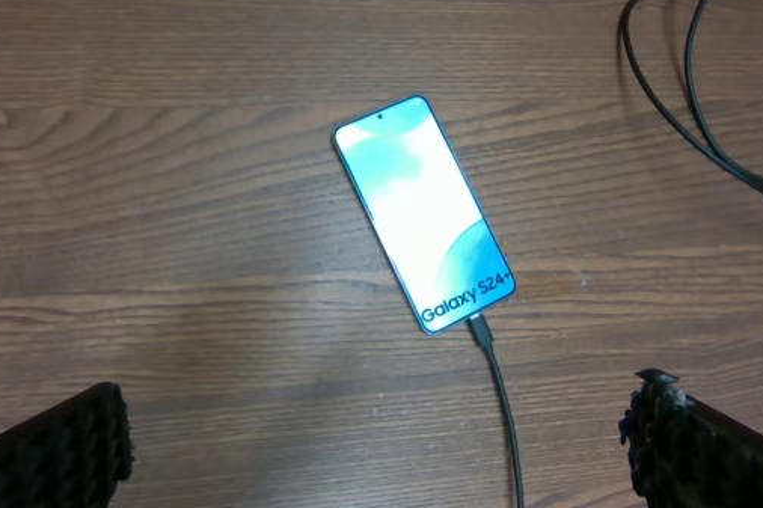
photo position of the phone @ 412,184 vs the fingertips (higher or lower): higher
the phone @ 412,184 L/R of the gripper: right
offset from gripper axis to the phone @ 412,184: 0.03 meters right, then 0.05 meters down
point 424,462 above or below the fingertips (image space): below
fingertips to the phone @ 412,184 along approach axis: 0.25 meters
